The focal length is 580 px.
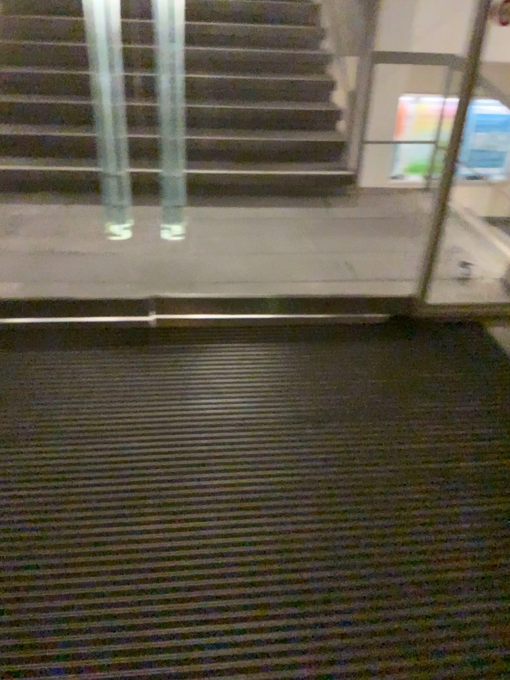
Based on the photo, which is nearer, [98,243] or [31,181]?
[98,243]

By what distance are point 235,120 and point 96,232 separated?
1.63m

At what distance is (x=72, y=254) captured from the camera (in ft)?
10.6

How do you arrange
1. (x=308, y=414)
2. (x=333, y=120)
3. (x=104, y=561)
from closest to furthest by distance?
(x=104, y=561)
(x=308, y=414)
(x=333, y=120)

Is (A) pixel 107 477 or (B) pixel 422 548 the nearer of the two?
(B) pixel 422 548

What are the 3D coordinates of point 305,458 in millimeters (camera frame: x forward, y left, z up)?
(1962, -170, -397)

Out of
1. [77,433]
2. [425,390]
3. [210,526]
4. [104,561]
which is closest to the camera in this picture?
[104,561]

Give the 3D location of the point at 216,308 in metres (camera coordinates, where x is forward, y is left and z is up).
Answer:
(2.73, 0.18, 0.15)

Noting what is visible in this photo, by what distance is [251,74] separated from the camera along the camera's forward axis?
4662 mm

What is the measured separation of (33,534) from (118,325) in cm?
111

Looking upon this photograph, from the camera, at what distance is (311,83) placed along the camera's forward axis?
4.71 metres

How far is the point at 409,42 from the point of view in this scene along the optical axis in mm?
4107

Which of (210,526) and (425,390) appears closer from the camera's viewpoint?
(210,526)

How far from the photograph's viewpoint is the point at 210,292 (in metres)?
2.87

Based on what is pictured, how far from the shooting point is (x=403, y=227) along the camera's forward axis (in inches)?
149

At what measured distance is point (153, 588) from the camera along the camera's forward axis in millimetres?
1521

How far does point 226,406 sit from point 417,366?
848 millimetres

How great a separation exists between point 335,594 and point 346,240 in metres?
2.43

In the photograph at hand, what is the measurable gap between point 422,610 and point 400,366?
1127 mm

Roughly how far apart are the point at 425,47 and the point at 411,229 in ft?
4.46

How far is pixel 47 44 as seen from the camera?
4.42 meters

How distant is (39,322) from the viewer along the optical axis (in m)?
2.53

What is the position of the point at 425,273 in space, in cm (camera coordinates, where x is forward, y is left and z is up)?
(269, -79, 31)
